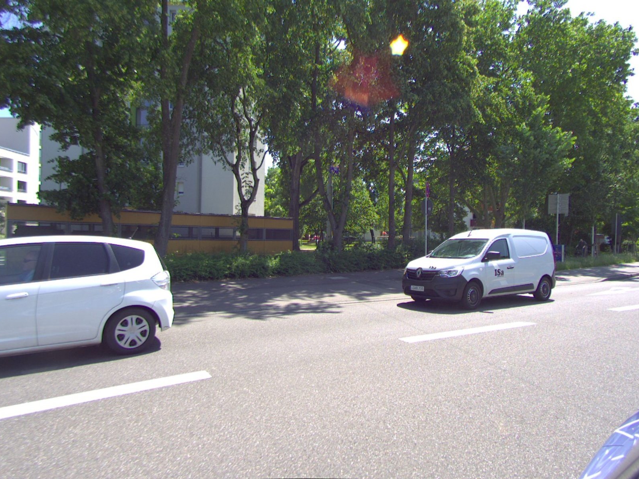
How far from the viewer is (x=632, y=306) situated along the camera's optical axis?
9.17 meters

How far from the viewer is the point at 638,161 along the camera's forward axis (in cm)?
3756

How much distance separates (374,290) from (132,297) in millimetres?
7299

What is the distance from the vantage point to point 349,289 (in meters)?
11.3

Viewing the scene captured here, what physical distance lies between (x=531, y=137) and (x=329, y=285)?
12.5 metres

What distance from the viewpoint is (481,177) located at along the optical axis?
23539mm

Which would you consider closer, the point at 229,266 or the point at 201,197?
the point at 229,266

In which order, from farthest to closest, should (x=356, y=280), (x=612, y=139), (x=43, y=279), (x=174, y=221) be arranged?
(x=612, y=139)
(x=174, y=221)
(x=356, y=280)
(x=43, y=279)

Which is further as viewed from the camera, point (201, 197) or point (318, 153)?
point (201, 197)

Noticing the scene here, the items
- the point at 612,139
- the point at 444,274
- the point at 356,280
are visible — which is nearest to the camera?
the point at 444,274

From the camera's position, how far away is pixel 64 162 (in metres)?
11.2

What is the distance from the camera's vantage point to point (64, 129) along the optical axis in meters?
11.1

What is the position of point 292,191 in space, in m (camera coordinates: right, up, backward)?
(-2.35, 3.97, -33.94)

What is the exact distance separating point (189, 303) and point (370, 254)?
32.2 ft

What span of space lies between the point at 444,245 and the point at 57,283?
8486mm

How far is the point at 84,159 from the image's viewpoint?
1145 cm

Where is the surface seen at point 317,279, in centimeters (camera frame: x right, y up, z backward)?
(-7, -127, -1313)

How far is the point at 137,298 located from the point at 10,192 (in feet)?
230

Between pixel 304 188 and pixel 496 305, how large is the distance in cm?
2673

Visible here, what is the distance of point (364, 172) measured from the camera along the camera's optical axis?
22569 mm

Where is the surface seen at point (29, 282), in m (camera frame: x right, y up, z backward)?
(-3.32, -0.47, -4.46)

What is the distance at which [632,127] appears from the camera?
34285 mm

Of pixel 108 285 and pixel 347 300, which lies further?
pixel 347 300
